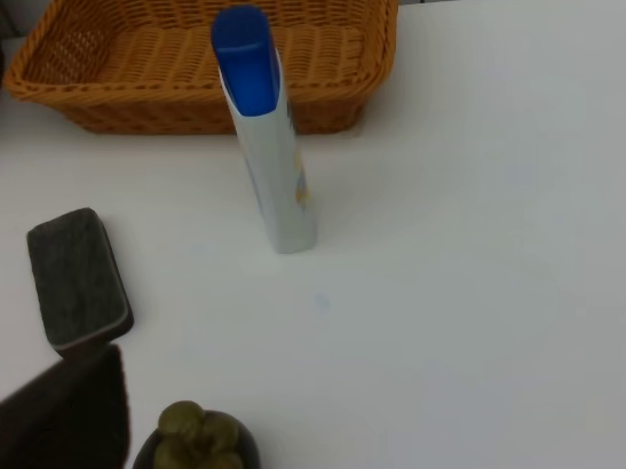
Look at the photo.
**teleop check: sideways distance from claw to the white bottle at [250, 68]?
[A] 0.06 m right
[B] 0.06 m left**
B

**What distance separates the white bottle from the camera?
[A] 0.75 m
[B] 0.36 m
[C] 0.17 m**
B

